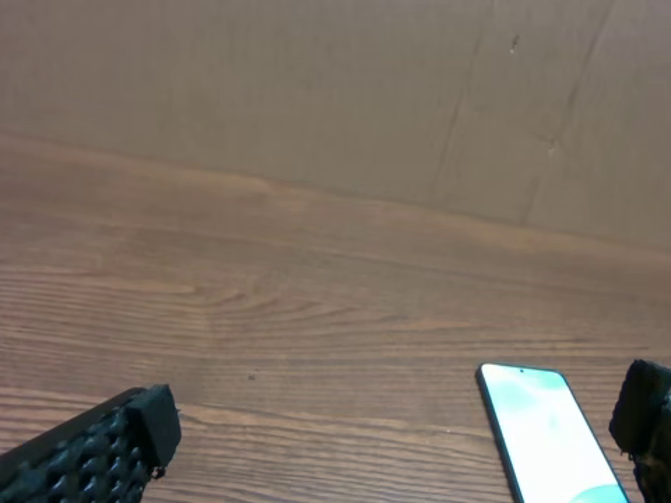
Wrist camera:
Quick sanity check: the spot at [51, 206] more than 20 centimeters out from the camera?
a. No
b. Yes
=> b. Yes
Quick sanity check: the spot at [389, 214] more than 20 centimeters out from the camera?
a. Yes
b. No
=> a. Yes
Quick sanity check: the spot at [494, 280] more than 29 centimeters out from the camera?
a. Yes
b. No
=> a. Yes
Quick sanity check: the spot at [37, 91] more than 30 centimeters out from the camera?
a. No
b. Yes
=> b. Yes
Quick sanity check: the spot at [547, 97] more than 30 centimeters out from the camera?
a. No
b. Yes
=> b. Yes
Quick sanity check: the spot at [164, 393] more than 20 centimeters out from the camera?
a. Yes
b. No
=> b. No
